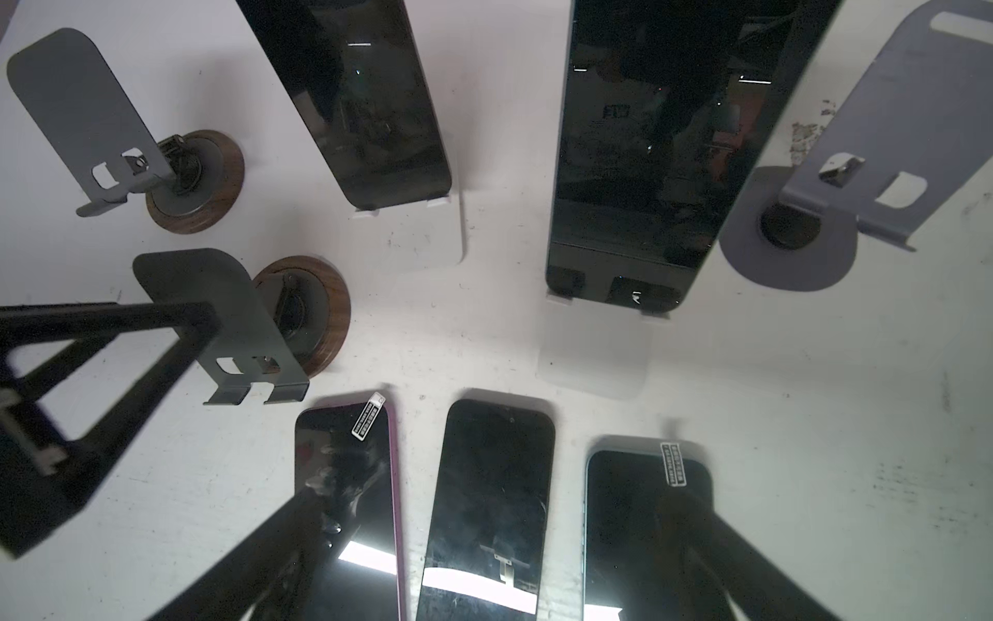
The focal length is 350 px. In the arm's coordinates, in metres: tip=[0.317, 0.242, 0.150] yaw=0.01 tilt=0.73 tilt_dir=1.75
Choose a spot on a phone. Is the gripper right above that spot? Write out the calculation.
Phone: pixel (481, 580)
Where the gripper would land: (526, 448)
Gap right in the image ≈ -0.030 m
Gap up in the image ≈ -0.073 m
Image right, in the arm's axes = (cos(yaw), sin(yaw)) = (cos(0.01), sin(0.01)) = (1.000, 0.010)
Image up, in the arm's axes = (-sin(yaw), cos(yaw)) = (-0.010, 1.000)
Move = gap right * image right + gap up * image up = -0.030 * (1.000, 0.010) + (-0.073) * (-0.010, 1.000) = (-0.029, -0.073) m
Goal = tip + move = (0.317, 0.242) + (-0.029, -0.073) = (0.288, 0.169) m
Distance to move = sqrt((-0.029)^2 + (-0.073)^2) = 0.079 m
Lined up (within 0.02 m)? 0.079 >= 0.02, so no
